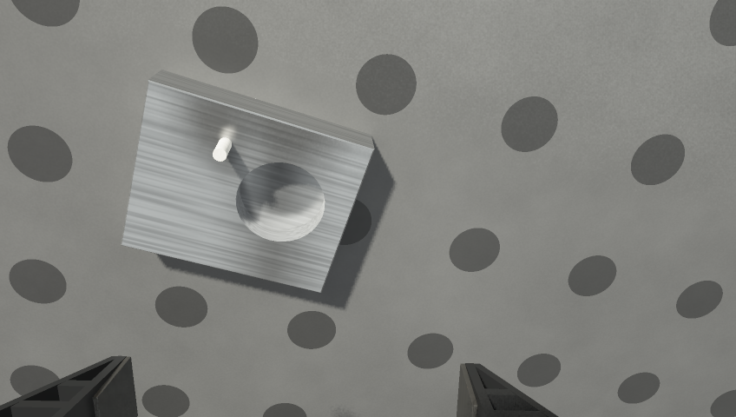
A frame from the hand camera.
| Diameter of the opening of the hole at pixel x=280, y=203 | 3.2 cm |
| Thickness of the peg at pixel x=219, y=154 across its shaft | 0.4 cm |
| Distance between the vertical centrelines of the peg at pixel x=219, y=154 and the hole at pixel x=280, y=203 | 2.8 cm |
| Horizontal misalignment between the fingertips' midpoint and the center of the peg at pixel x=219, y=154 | 4.4 cm |
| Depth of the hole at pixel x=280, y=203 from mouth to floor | 1.0 cm |
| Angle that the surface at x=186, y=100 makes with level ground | 0° |
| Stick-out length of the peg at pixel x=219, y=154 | 1.0 cm |
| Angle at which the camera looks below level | 63° |
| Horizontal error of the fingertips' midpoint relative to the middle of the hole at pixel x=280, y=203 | 1.5 cm |
